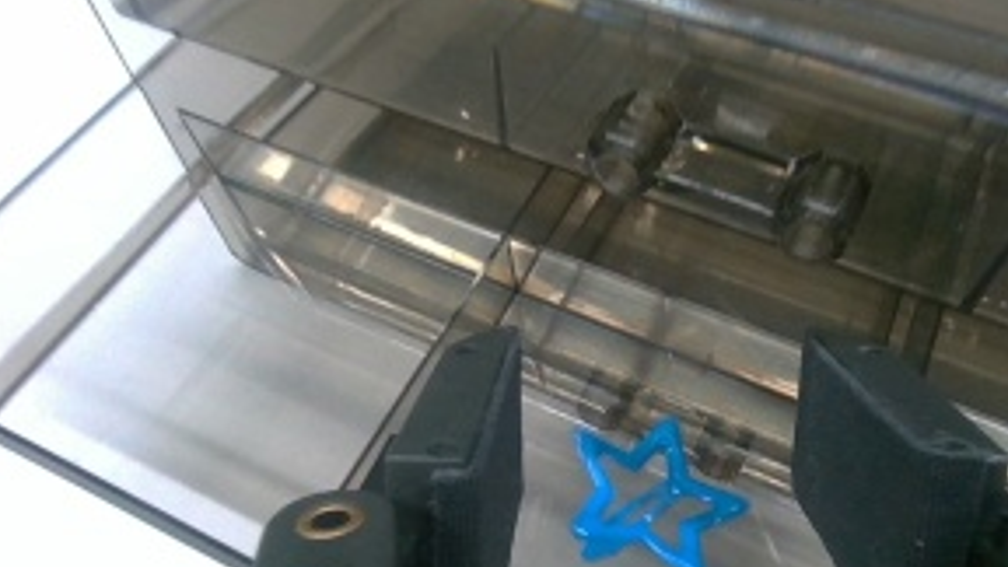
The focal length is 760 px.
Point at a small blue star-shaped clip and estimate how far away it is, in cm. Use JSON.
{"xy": [610, 533], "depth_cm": 15.6}
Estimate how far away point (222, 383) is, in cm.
17.4
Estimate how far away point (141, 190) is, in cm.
20.6
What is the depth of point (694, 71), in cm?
9.0
